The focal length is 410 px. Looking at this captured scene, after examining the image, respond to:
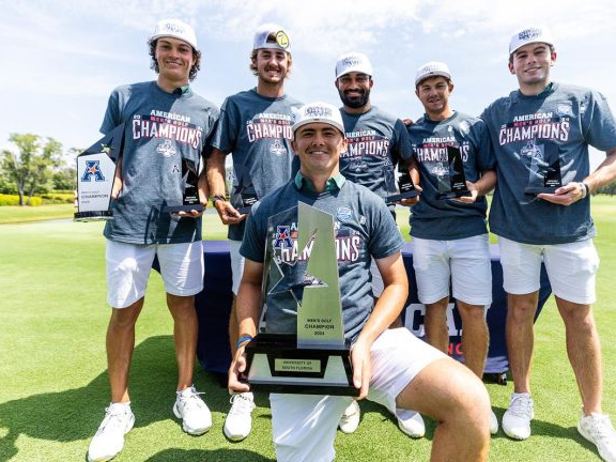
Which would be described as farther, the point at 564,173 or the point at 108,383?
the point at 108,383

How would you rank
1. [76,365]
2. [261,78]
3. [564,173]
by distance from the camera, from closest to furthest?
[564,173], [261,78], [76,365]

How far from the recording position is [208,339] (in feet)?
11.5

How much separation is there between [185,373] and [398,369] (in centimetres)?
184

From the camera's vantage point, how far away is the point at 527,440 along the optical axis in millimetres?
2439

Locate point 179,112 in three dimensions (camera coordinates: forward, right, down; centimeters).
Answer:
(293, -88, -81)

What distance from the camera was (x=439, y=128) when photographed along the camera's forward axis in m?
3.04

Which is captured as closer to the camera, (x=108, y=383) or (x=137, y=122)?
(x=137, y=122)

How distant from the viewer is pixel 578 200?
2.51 m

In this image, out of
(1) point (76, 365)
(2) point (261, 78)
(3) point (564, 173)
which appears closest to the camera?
(3) point (564, 173)

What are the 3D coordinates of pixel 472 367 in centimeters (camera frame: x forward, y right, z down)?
(286, 118, 98)

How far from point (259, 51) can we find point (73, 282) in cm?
571

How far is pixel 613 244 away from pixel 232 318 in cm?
1280

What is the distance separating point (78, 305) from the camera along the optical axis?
572cm

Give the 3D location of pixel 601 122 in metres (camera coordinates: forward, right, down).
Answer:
(2.55, 1.94, -0.72)

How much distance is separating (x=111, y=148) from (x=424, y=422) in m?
2.73

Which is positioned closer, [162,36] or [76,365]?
[162,36]

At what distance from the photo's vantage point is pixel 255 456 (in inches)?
96.6

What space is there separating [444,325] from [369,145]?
144cm

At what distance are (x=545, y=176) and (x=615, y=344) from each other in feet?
8.54

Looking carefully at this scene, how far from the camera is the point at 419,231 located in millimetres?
3063

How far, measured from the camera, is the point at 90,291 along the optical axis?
21.4ft

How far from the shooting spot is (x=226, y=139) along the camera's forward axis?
120 inches
